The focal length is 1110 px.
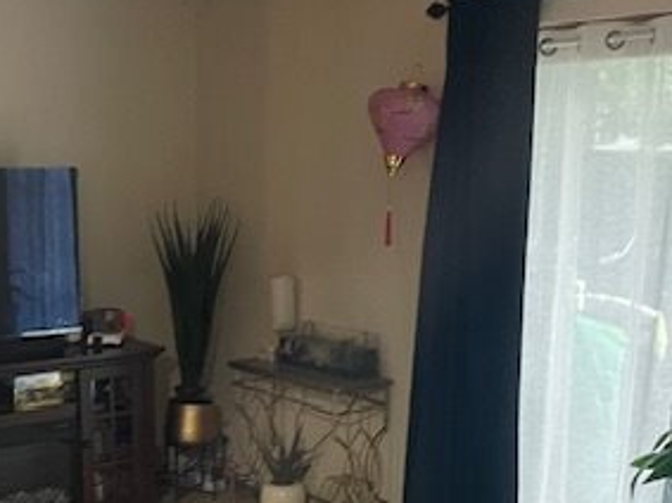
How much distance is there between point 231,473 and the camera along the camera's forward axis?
515 cm

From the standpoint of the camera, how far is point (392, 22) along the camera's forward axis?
14.1ft

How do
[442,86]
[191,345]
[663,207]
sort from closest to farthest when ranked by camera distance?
[663,207] → [442,86] → [191,345]

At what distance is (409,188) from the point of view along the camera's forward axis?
4.26 m

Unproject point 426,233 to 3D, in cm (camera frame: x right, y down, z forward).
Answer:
(32, -6, 401)

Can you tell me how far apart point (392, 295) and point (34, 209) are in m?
1.50

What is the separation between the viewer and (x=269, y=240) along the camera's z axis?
496 centimetres

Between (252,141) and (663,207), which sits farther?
(252,141)

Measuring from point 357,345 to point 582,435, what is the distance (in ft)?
3.55

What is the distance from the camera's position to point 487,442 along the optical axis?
3882mm

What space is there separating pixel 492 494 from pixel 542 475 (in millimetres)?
192

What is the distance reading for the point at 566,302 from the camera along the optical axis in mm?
3722

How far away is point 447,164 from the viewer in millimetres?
3915

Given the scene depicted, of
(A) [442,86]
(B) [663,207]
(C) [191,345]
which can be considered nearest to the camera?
(B) [663,207]

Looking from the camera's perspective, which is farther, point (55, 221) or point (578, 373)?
point (55, 221)

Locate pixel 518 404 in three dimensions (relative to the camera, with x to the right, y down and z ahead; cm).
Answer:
(61, 52, 382)

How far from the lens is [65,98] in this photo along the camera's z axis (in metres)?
4.90

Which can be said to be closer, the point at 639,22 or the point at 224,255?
the point at 639,22

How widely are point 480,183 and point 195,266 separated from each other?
160 cm

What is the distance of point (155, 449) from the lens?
4.78 meters

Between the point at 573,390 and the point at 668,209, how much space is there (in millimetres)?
674

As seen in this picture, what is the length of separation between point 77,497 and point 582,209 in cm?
231

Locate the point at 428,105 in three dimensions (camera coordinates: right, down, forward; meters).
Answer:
(0.32, -0.51, 4.00)
